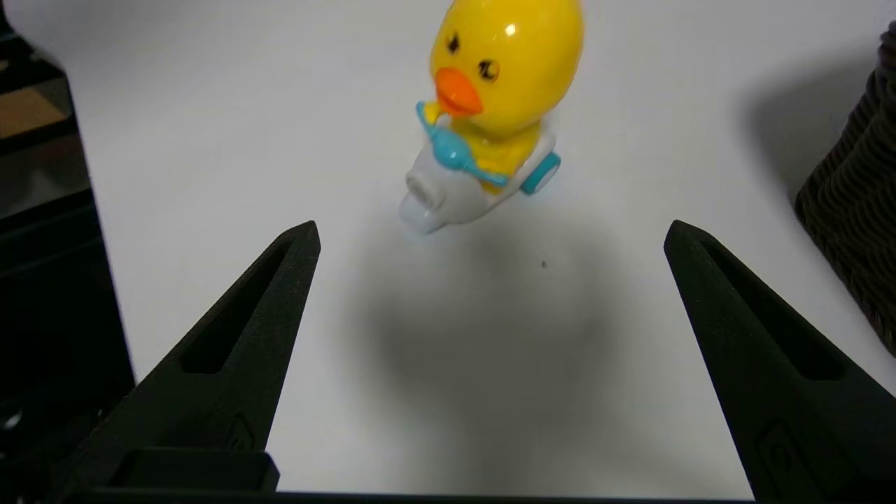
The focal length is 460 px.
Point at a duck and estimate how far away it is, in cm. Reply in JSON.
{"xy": [505, 54], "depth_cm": 14.9}
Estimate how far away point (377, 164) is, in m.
0.259
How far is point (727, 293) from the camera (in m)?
0.097
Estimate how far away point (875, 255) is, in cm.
23.1
